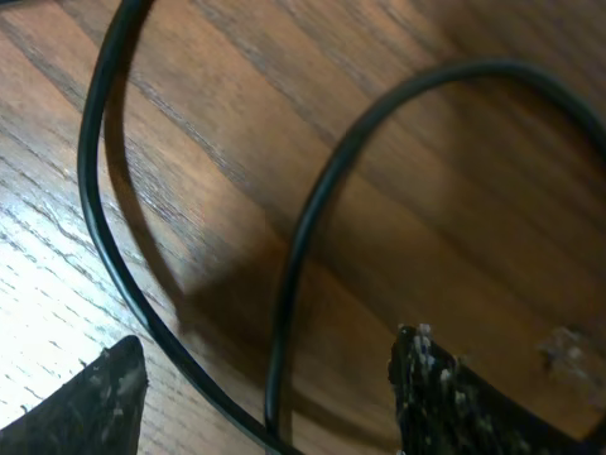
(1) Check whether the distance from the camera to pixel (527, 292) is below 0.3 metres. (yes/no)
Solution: yes
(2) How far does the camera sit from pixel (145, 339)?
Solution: 0.110 metres
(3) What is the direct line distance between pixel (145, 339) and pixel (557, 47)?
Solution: 0.137 metres
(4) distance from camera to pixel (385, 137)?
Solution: 0.113 metres
